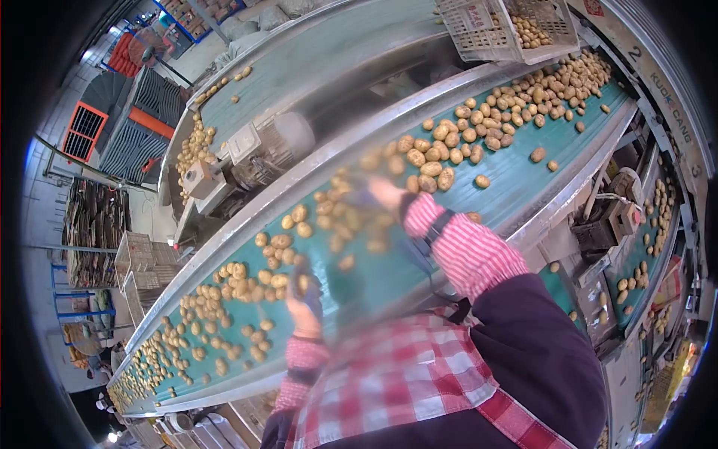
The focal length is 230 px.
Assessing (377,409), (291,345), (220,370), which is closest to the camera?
(377,409)

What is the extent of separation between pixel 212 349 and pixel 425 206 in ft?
2.640

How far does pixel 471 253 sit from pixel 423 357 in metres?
0.170

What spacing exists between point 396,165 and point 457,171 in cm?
16.7

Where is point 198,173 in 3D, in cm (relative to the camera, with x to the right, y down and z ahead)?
(-42.8, -14.2, 44.0)

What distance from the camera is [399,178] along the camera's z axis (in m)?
0.566

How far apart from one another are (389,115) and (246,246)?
547 mm

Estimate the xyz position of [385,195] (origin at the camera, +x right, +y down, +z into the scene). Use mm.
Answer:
(26, -67, 427)

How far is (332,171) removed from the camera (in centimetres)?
58.4

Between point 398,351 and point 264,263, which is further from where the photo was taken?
point 264,263

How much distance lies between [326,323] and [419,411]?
1.519 feet

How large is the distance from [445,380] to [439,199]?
0.477m

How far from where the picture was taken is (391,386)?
19.8 cm

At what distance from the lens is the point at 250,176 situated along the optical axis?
538 millimetres

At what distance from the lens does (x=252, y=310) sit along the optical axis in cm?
58.8

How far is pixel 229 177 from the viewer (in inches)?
21.59

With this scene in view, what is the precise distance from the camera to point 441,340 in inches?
9.71

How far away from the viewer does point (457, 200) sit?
57.7 centimetres

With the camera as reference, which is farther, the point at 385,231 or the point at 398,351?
the point at 385,231

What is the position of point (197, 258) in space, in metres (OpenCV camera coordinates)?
(-0.566, 0.089, 0.590)

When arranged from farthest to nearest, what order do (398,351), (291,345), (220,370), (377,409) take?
(220,370)
(291,345)
(398,351)
(377,409)

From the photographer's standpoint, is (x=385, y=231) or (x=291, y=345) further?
(x=385, y=231)

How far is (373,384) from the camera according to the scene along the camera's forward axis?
0.211 meters
